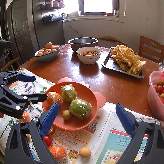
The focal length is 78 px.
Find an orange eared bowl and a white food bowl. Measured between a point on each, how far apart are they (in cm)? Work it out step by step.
Orange eared bowl: at (88, 93), depth: about 21.2 cm
White food bowl: at (88, 59), depth: about 31.0 cm
Offset across the image: about 12.7 cm
Depth offset = 31.0 - 21.2 = 9.8 cm
Straight-line distance = sqrt(offset across the image^2 + depth offset^2) = sqrt(12.7^2 + 9.8^2) = 16.0 cm
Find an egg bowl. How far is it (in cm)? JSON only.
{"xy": [47, 55], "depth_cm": 36.5}
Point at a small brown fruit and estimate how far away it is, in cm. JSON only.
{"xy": [67, 114], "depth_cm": 16.4}
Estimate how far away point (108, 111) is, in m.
0.187
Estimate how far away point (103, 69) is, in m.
0.324
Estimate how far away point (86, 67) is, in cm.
33.5
